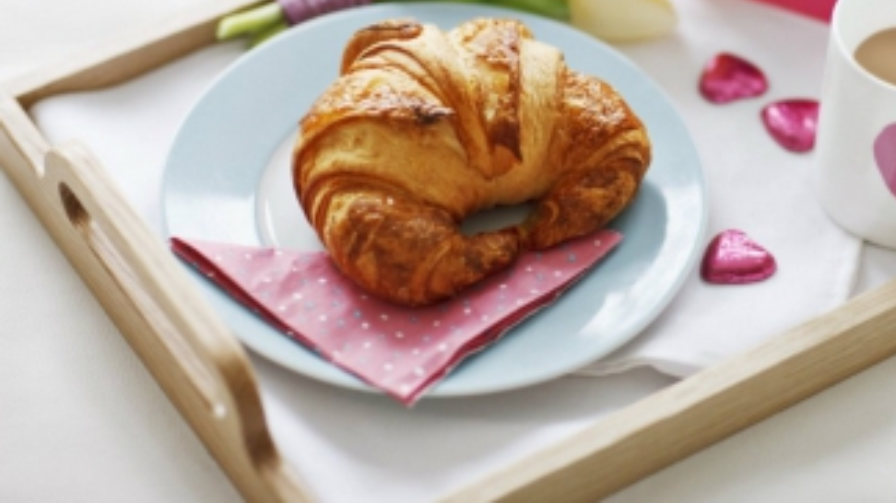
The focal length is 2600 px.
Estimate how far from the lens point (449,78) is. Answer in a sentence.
The distance from the camera to point (449,78) comes out to 1.07 metres.
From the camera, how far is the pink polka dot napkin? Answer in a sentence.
The picture puts the pink polka dot napkin at a depth of 1.04 metres.
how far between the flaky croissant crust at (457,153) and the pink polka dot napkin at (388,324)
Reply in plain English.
Straight-line distance, the flaky croissant crust at (457,153) to the pink polka dot napkin at (388,324): 0.08 metres.
